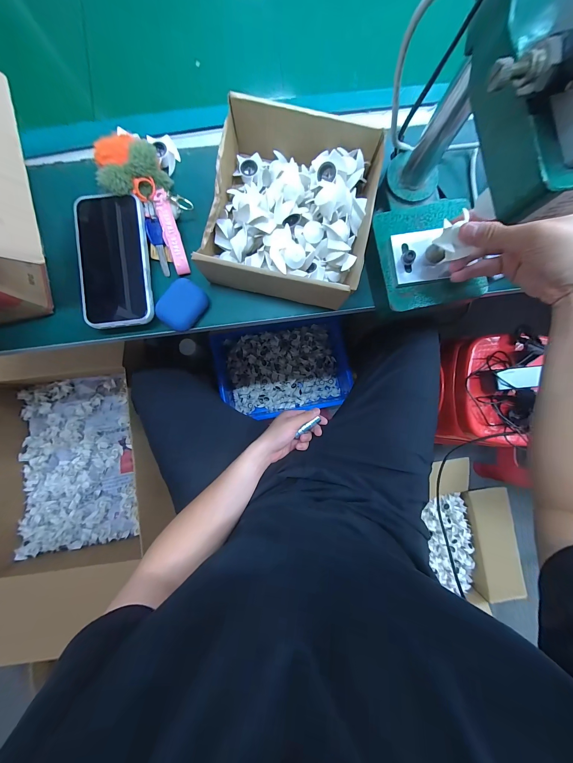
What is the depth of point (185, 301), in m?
0.335
